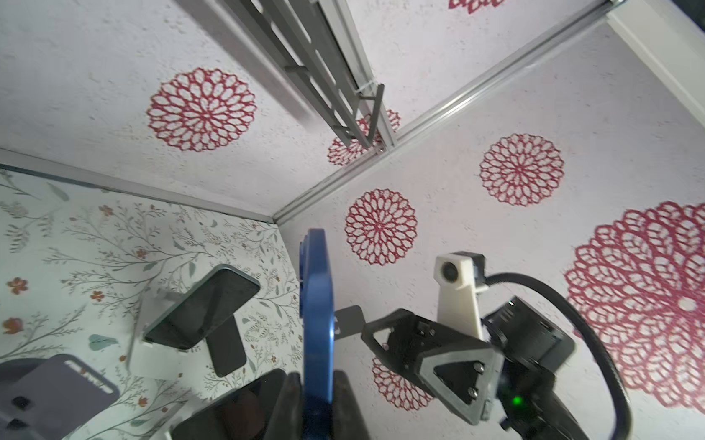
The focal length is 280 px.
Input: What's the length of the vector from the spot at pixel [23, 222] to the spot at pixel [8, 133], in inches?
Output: 5 in
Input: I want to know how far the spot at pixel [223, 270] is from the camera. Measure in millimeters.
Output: 310 mm or so.
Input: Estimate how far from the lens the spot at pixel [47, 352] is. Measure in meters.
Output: The camera is 0.25 m from the spot at pixel [47, 352].
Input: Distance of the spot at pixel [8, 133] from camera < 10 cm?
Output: No.
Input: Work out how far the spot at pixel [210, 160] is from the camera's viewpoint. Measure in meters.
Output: About 0.53 m.
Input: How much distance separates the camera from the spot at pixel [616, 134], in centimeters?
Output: I'd say 71 cm.
